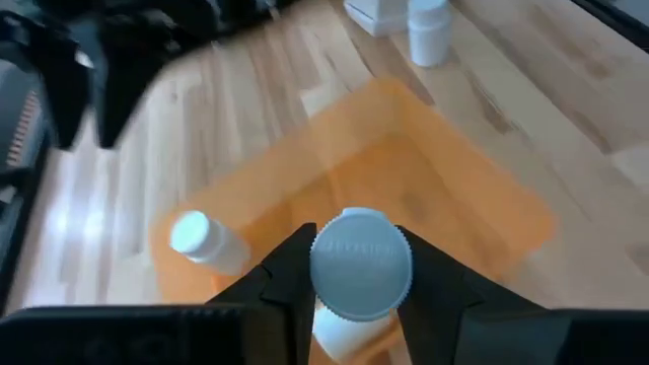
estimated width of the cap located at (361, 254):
1.0 in
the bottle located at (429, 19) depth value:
12.7 in
